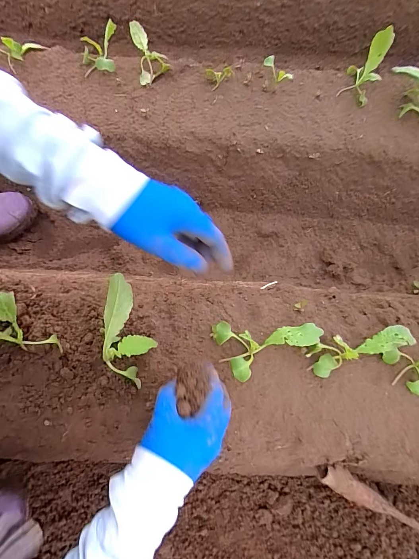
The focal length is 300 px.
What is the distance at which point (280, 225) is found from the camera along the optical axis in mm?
631

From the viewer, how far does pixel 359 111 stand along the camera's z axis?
0.564m

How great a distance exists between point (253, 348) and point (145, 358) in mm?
151

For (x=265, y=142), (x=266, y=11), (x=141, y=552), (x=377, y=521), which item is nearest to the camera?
(x=141, y=552)

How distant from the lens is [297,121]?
0.558 meters

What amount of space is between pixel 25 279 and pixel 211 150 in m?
0.388

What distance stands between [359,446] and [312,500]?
0.136 metres

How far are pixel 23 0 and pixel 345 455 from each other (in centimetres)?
122.7

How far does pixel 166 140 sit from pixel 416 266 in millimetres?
562

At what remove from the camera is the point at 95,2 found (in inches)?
30.17

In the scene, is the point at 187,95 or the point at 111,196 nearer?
the point at 111,196

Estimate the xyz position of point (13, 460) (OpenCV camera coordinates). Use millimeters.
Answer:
(-303, 279, 458)

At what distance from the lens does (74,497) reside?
453 millimetres

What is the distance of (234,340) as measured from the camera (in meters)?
0.415

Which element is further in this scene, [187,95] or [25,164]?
[187,95]

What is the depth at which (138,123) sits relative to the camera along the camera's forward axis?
1.799ft

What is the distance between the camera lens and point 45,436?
39.2 cm

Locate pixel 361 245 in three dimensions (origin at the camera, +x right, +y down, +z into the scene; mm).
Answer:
(327, -72, 639)

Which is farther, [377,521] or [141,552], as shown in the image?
[377,521]

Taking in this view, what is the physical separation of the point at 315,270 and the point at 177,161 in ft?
1.161

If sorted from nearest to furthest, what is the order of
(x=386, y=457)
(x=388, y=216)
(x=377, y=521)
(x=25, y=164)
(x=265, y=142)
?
(x=25, y=164), (x=386, y=457), (x=377, y=521), (x=265, y=142), (x=388, y=216)

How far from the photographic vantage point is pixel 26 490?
0.451 meters

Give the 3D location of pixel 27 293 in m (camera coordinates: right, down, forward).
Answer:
(-0.270, 0.020, 0.438)
